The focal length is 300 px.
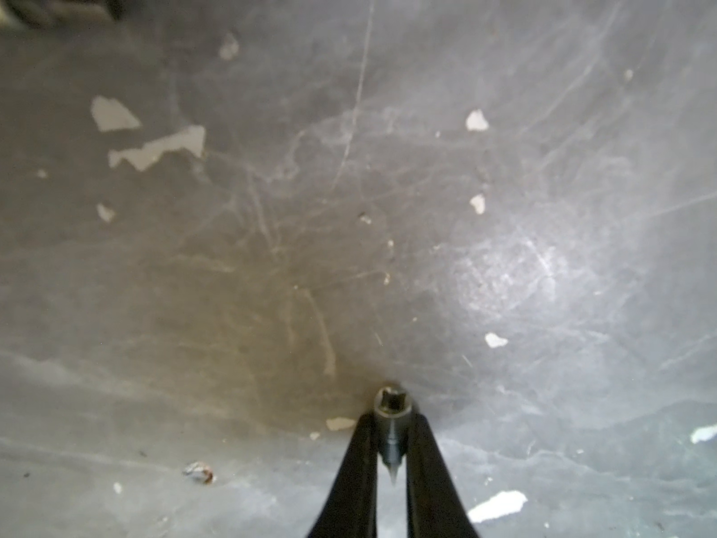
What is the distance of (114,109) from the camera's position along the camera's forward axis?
73mm

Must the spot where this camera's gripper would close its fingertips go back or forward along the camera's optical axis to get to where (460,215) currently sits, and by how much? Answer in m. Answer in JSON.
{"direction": "back", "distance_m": 0.021}

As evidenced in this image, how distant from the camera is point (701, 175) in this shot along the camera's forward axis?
0.067 meters

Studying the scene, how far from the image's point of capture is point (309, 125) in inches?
2.78

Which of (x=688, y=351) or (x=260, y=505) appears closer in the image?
(x=688, y=351)

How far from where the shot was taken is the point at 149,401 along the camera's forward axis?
0.100m

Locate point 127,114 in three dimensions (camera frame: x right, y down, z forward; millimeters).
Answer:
(-52, -33, 73)

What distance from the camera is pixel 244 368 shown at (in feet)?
0.309

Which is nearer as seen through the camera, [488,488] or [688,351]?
[688,351]

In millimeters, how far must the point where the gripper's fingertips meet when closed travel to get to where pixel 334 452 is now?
21

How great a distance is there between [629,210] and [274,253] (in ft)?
0.307

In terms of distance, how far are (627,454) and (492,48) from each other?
130 mm

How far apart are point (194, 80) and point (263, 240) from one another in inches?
1.42

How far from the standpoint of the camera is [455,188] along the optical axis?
0.238 ft

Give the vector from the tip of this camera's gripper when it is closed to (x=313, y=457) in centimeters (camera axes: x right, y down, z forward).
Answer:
(-2.4, 1.1, 0.8)

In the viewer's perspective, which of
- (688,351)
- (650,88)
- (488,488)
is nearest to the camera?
(650,88)

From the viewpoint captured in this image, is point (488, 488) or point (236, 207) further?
point (488, 488)

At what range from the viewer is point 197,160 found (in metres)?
0.075

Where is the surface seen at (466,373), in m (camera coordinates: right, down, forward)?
(0.033, 0.030, 0.090)

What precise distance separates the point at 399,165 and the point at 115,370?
100mm

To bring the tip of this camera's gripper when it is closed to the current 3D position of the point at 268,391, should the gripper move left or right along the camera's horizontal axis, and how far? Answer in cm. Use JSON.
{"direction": "left", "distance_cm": 3.7}

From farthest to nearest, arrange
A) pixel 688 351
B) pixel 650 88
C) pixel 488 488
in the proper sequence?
pixel 488 488 → pixel 688 351 → pixel 650 88

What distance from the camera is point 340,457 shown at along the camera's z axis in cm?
10.4

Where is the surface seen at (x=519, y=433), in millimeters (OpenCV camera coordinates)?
(54, 52, 97)

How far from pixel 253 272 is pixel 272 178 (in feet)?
0.079

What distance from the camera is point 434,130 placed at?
0.226 feet

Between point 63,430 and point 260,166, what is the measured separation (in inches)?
4.10
